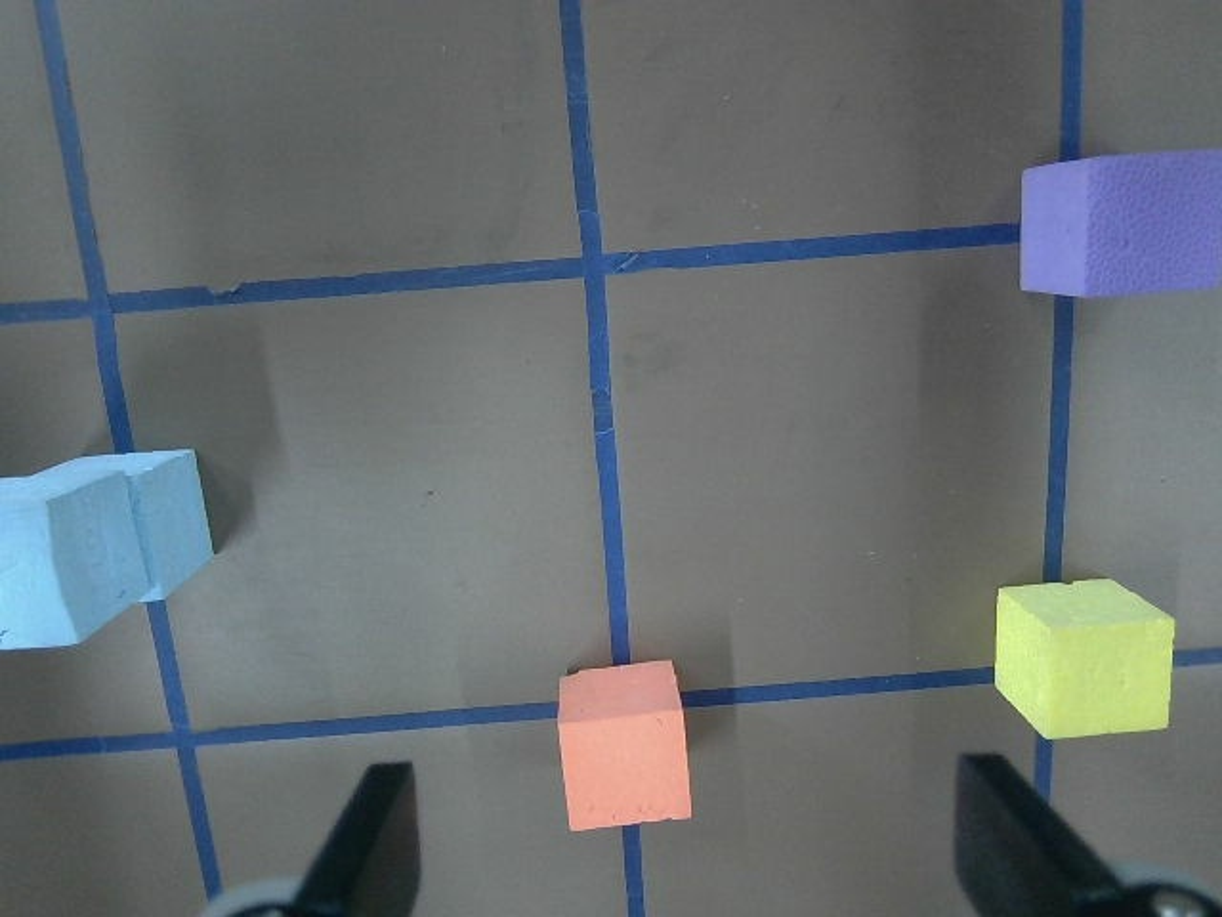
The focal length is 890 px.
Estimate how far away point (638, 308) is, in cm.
44.5
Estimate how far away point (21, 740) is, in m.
0.492
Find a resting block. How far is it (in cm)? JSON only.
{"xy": [1114, 224], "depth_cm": 37.9}
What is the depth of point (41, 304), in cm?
43.9
